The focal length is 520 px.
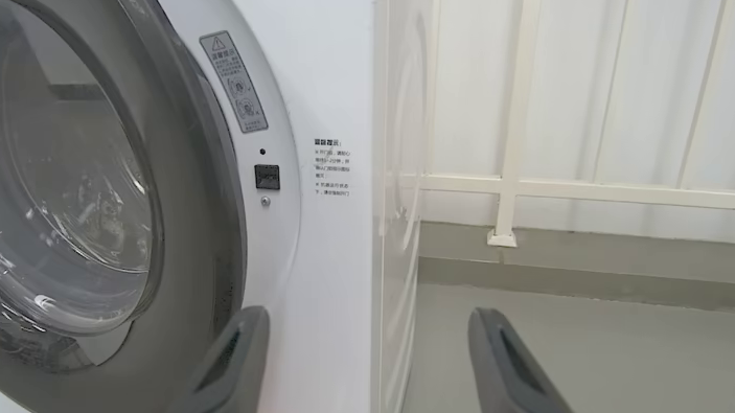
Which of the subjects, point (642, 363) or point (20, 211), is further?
point (642, 363)

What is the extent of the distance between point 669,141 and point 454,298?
2.282ft

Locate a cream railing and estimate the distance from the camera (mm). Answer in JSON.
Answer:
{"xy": [676, 197], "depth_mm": 1304}

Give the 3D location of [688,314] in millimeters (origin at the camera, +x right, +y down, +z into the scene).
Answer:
(755, 254, 1201)

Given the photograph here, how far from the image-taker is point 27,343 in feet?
1.723

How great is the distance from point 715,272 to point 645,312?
0.673 feet

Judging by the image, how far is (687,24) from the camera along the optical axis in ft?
4.267

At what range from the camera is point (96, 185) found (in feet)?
1.764

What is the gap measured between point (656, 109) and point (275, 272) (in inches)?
48.33

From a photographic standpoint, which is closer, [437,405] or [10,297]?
[10,297]

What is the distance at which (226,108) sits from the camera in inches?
18.12

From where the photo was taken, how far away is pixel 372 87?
0.415 m

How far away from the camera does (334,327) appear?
18.98 inches

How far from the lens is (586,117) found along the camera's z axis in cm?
140.0

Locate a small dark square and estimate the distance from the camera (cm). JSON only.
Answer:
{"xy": [266, 177], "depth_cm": 47.0}

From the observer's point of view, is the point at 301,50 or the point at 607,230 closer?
the point at 301,50

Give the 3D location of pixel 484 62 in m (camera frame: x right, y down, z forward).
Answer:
(0.296, -0.365, 1.396)

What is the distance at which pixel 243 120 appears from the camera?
46.0cm

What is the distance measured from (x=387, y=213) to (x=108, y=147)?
0.283m
